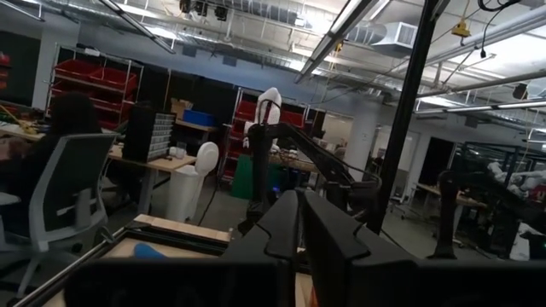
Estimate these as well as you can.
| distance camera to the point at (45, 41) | 441cm |
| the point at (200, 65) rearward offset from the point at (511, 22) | 230cm |
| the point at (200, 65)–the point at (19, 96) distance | 284cm |
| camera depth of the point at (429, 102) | 501cm |
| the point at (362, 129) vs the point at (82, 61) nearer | The point at (82, 61) |
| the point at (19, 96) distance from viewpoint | 430cm |
